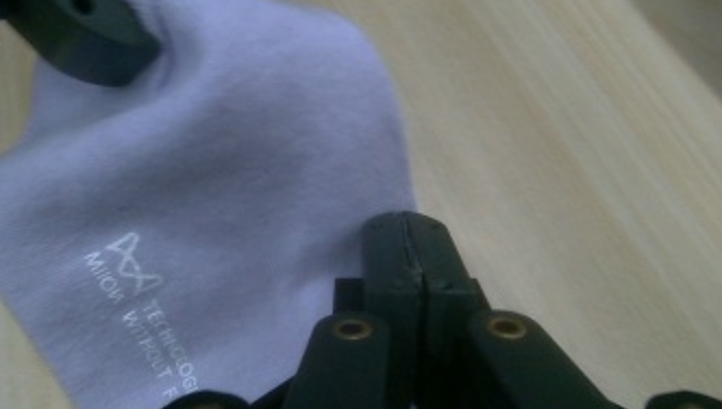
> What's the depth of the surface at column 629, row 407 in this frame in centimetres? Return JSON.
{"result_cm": 10.3}
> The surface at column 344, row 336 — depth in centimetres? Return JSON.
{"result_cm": 6.4}
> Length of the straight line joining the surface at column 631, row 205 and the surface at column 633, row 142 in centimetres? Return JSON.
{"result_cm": 2.0}
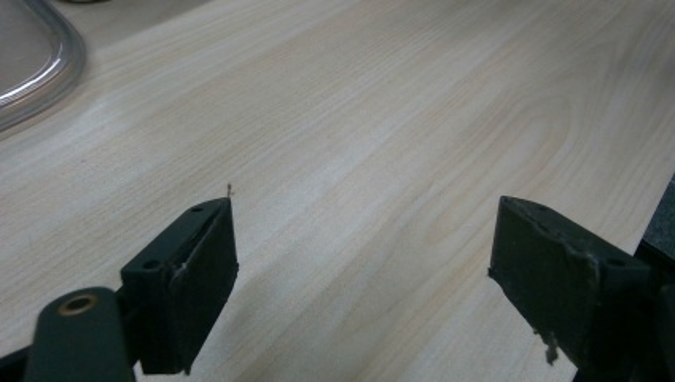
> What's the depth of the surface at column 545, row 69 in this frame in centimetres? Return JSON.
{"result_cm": 20.0}
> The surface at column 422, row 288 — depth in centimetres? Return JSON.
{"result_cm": 12.7}
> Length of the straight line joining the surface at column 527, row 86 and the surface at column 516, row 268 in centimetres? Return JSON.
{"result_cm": 14.6}
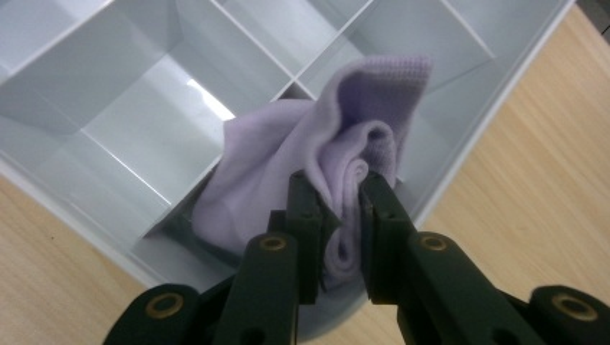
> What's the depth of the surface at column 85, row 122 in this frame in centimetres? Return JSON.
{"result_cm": 14.4}
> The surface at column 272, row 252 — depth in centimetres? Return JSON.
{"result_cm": 6.5}
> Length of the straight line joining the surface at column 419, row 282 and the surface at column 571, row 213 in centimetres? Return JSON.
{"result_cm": 23.6}
